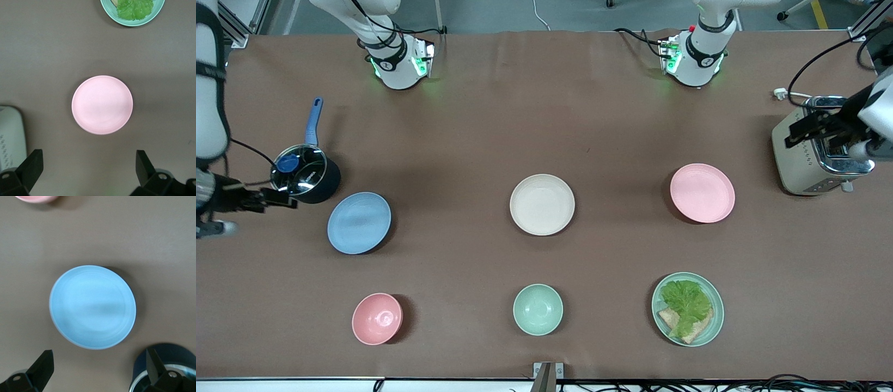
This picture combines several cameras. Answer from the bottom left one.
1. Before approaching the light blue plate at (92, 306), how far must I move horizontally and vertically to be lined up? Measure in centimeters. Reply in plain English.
Go 2.9 centimeters to the left and 0.5 centimeters up.
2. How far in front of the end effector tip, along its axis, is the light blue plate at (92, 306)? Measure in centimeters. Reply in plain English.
Around 21.9 centimeters to go.
